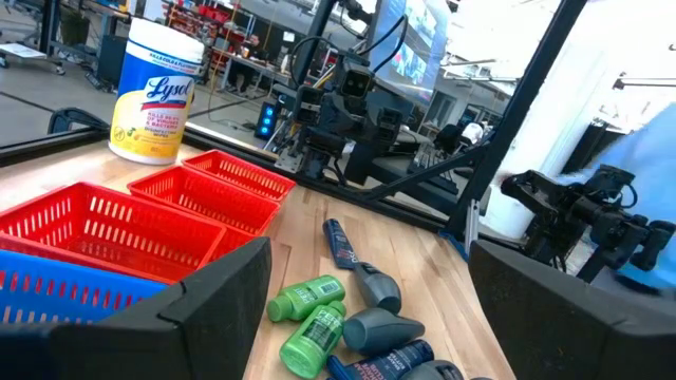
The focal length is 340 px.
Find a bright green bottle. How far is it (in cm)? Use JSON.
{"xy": [306, 349], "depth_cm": 27.0}
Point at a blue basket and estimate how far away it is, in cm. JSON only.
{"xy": [53, 290], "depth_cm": 23.1}
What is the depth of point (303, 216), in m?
0.55
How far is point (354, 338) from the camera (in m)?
0.30
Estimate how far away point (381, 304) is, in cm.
37.1
